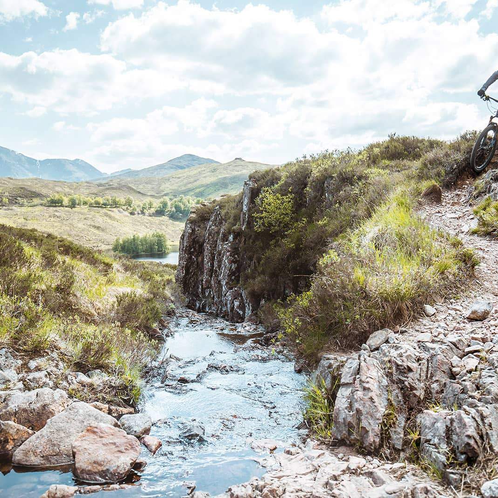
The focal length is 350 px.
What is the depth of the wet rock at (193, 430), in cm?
512.7
